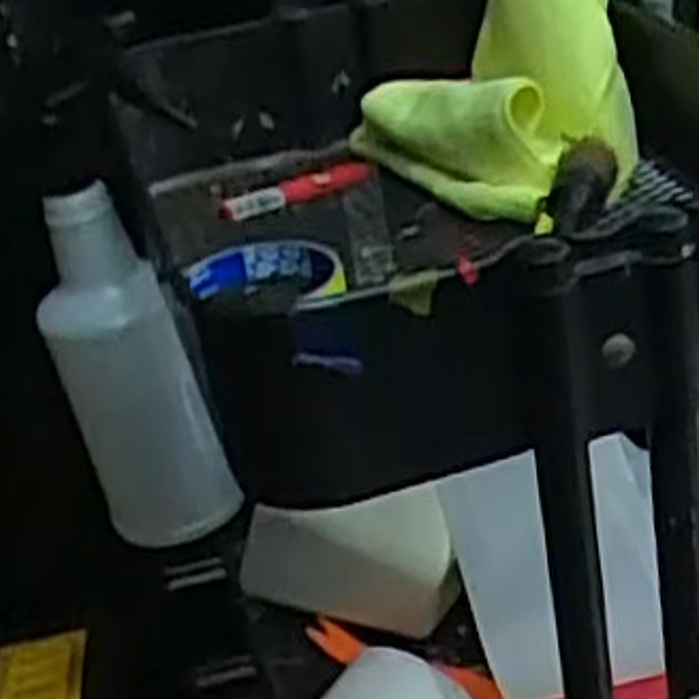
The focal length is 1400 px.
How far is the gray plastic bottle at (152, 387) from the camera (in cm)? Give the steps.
Edges: (55, 195), (190, 543)
Real size: about 21.8 cm
Apparent size = sqrt((190 - 55)^2 + (543 - 195)^2) = 373 px
Depth = focal length * real size / apparent size = 1400 * 21.8 / 373 = 81.8 cm
